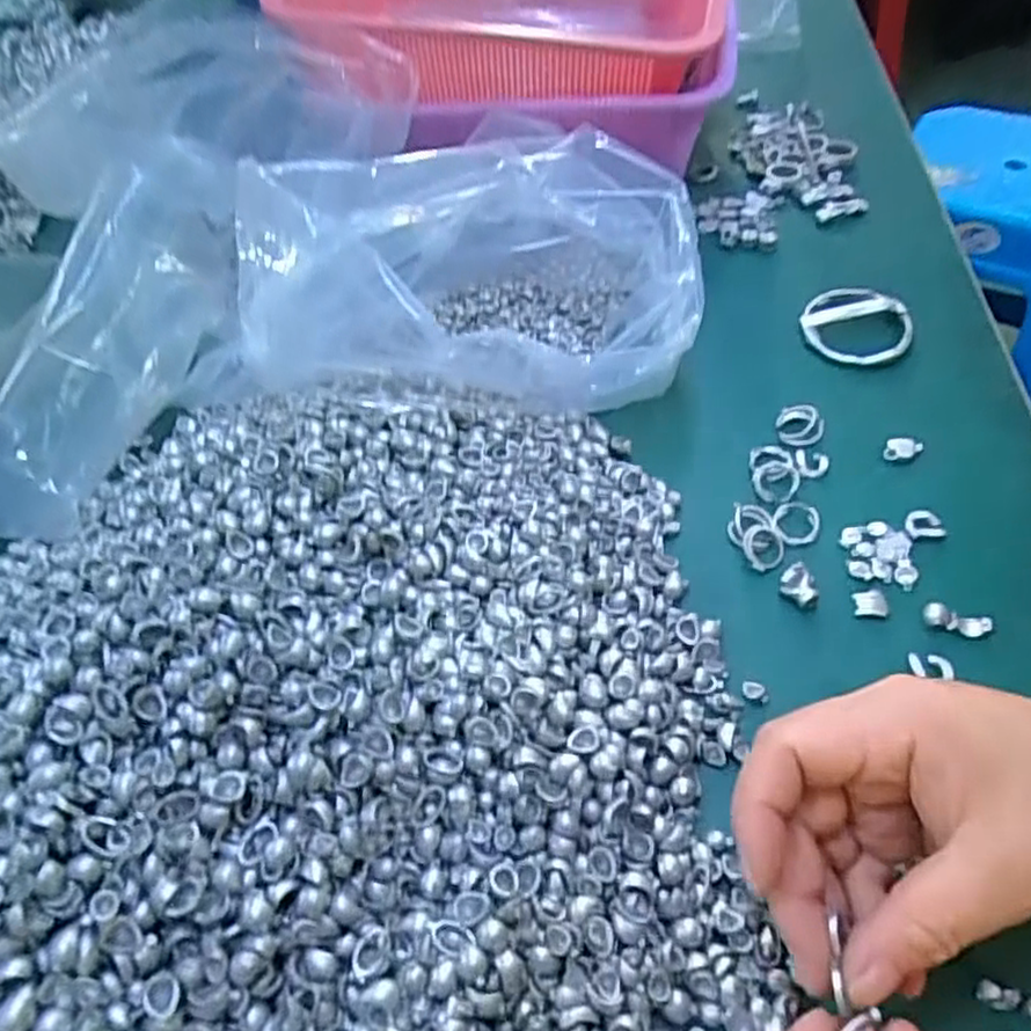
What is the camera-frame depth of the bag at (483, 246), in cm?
44.1
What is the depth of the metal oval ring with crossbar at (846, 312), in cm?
46.0
